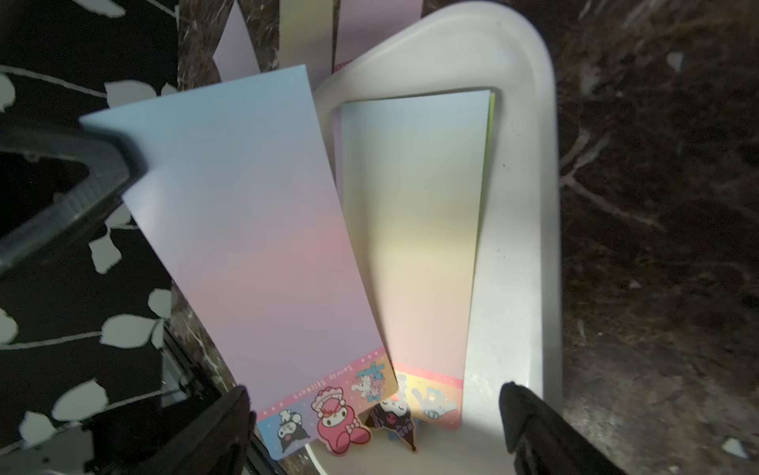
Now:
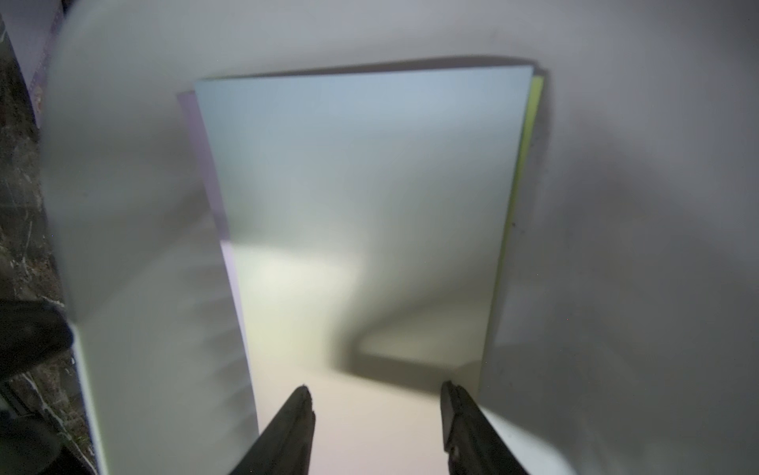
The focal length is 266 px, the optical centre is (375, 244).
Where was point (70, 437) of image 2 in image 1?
[221, 378]
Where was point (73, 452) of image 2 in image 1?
[221, 390]
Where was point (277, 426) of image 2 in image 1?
on the gripper
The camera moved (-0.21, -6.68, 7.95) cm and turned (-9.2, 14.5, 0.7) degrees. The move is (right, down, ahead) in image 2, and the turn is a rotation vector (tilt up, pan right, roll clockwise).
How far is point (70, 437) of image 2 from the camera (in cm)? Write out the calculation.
In image 1: (221, 378)
Lens distortion: small, but non-square pixels can throw off triangulation
Depth by eye ≈ 31.0 cm
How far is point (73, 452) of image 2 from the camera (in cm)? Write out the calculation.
In image 1: (221, 390)
Lens distortion: small, but non-square pixels can throw off triangulation
Depth by eye ≈ 31.3 cm
